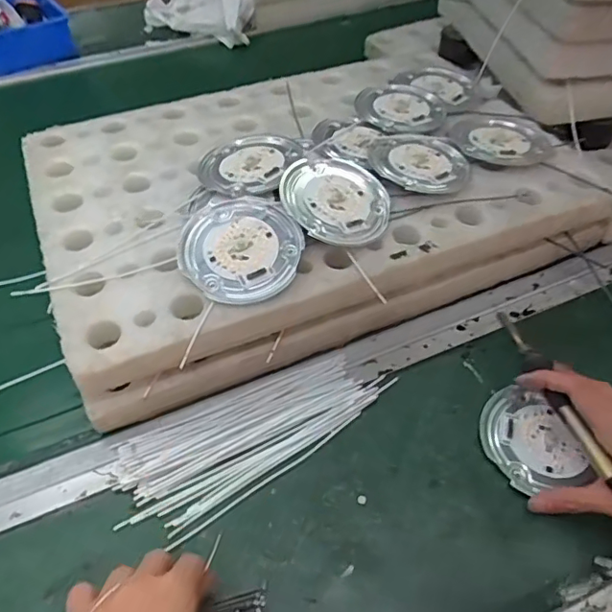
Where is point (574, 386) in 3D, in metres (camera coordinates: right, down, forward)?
(0.205, 0.061, 0.425)

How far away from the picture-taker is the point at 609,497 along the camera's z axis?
1.259 ft

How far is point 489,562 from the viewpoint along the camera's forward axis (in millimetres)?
394

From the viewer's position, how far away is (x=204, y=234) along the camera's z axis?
1.602 ft

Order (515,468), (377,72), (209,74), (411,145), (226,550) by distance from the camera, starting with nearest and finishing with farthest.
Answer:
(226,550) → (515,468) → (411,145) → (377,72) → (209,74)

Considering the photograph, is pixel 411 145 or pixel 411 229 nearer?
pixel 411 229

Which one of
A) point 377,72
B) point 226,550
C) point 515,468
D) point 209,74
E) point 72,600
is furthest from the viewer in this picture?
point 209,74

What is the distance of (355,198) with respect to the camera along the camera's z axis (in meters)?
0.53

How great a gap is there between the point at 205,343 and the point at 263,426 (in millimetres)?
84

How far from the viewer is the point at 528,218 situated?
0.53 meters

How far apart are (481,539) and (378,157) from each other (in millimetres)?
372

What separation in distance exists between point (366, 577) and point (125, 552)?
0.573 ft

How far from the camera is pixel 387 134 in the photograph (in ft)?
1.99

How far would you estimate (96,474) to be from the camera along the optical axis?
0.44 meters

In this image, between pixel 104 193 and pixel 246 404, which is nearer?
pixel 246 404

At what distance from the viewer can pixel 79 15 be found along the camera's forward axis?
1.28m

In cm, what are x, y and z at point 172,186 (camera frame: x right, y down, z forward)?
(-13.8, -12.3, 57.4)

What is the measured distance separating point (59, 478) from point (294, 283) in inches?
9.60

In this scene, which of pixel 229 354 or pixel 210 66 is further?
pixel 210 66

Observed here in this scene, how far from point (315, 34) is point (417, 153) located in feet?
1.60

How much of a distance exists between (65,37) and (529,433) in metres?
0.94

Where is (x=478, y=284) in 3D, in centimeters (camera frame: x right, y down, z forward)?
(17.6, -2.2, 56.8)

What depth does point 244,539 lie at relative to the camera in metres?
0.41
